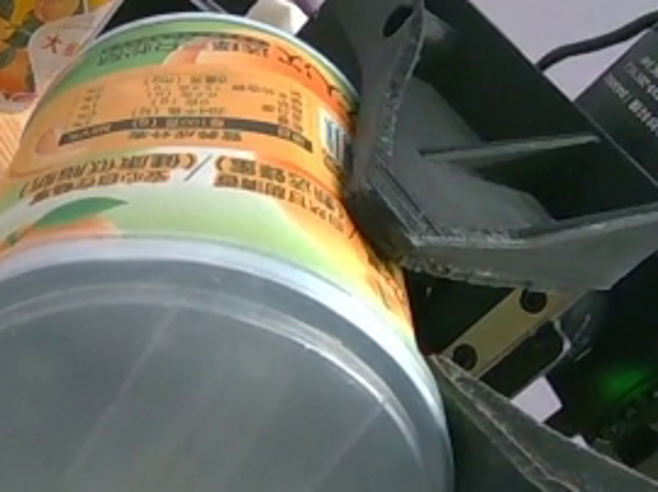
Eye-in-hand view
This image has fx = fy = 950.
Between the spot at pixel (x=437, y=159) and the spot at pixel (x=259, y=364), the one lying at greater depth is the spot at pixel (x=437, y=159).
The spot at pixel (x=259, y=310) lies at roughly 10.3 cm from the camera.
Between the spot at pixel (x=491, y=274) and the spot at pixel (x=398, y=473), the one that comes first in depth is the spot at pixel (x=398, y=473).
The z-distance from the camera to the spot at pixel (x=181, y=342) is 10.3 cm.
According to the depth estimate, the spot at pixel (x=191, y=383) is 10.6 cm from the camera.
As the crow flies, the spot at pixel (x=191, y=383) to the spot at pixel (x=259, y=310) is 1.2 cm.
